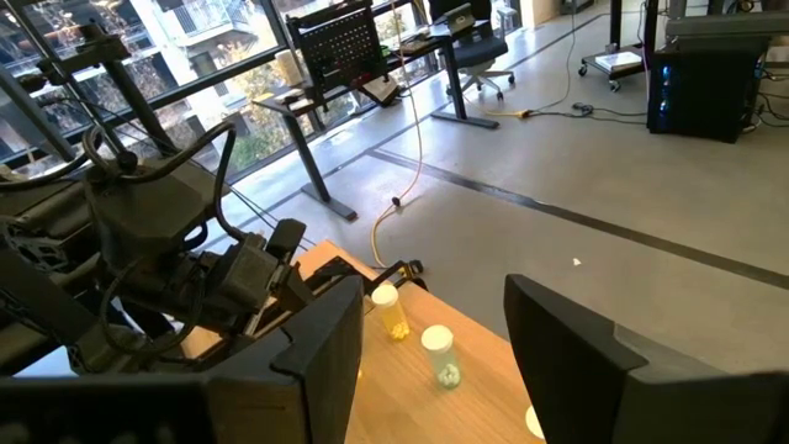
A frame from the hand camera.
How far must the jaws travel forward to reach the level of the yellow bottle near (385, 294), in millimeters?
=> About 261 mm.
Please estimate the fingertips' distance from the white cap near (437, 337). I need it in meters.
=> About 0.251 m.
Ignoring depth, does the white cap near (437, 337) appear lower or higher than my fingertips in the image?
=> Lower.
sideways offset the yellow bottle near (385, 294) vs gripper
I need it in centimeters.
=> 2.9 cm to the left.
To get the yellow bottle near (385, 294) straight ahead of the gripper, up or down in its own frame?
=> Down.
